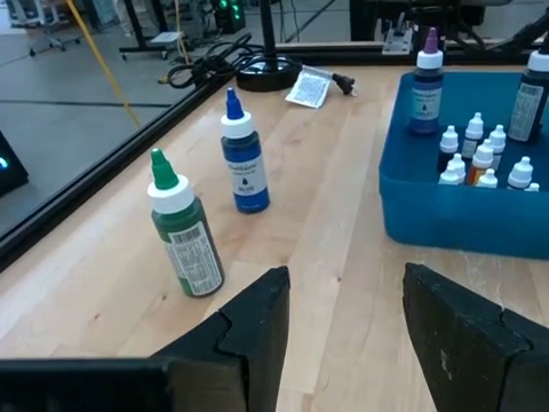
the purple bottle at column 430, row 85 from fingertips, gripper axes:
13.3 centimetres right; 4.5 centimetres up; 36.5 centimetres forward.
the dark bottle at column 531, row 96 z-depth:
41.5 centimetres.
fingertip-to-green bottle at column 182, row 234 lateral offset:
9.7 centimetres left.
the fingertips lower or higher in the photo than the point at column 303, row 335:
Higher.
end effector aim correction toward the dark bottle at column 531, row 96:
24.0 centimetres right; 3.4 centimetres up.
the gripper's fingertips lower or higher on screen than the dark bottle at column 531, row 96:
Lower.
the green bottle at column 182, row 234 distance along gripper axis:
13.6 centimetres.
